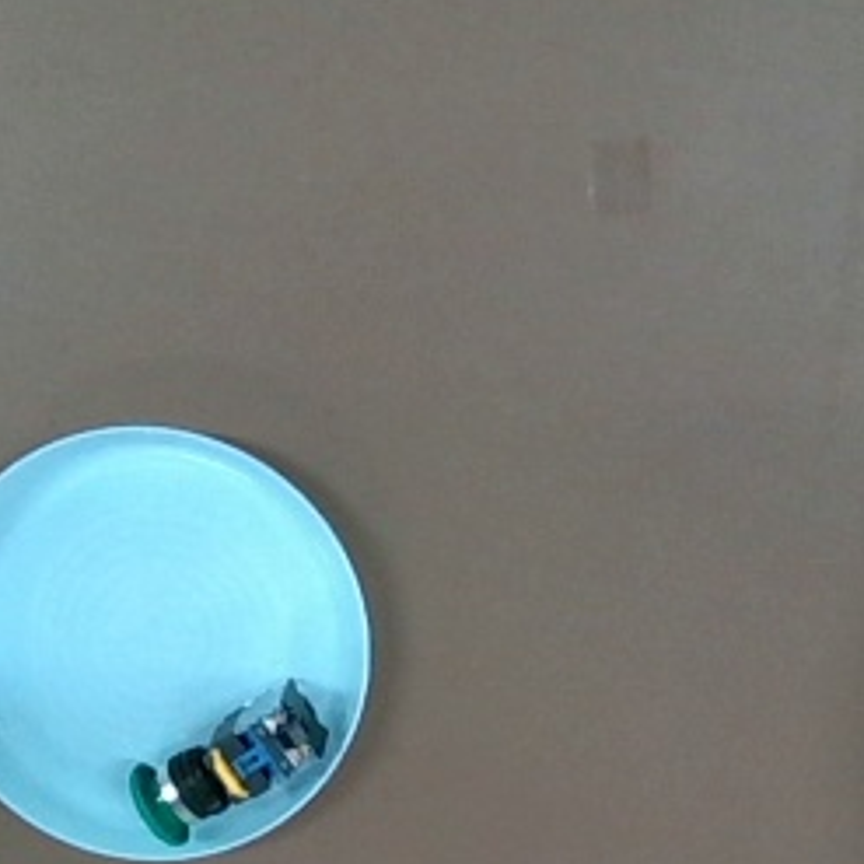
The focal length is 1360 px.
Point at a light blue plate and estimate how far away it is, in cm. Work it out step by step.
Location: (138, 578)
Edge pixels: (148, 428), (148, 858)
Size in the image = 858 - 428 = 430 px
True size ≈ 18.2 cm
Depth = focal length * true size / size in the image = 1360 * 18.2 / 430 = 57.6 cm
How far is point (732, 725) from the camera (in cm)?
57.7
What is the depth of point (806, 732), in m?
0.577
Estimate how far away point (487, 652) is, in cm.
57.4
